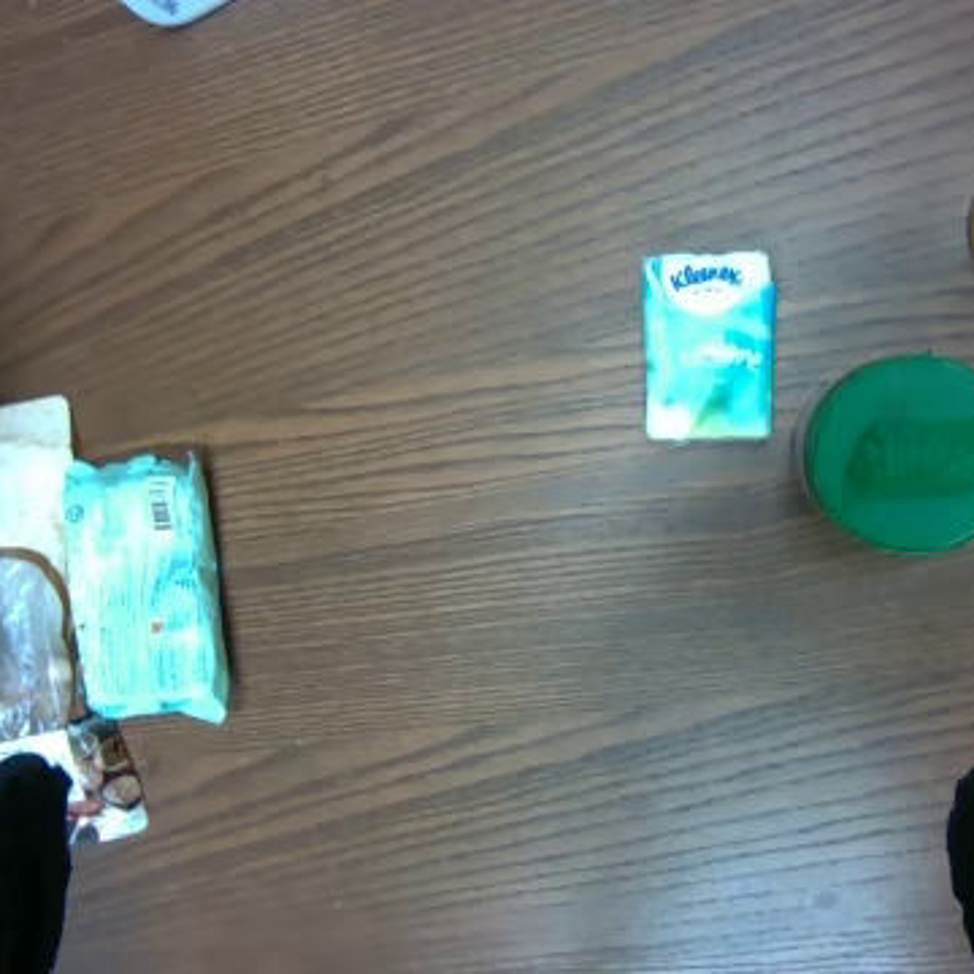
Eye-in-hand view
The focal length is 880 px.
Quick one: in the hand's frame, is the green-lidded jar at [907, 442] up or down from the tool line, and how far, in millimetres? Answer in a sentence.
For the arm to point straight at the green-lidded jar at [907, 442], its up/down shift in the tool frame is 34 millimetres down.
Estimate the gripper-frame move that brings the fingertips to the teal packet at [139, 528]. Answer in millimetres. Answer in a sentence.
The fingertips will meet the teal packet at [139, 528] after a gripper-frame move of 189 millimetres left, 122 millimetres down and 298 millimetres forward.
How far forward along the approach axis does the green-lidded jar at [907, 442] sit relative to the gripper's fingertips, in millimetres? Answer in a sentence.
The along-axis distance from the fingertips to the green-lidded jar at [907, 442] works out to 192 millimetres.
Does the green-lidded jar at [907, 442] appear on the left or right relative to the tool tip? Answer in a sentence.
The lateral correction needed for the green-lidded jar at [907, 442] is to the right.
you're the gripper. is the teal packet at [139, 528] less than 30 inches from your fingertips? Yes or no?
Yes.
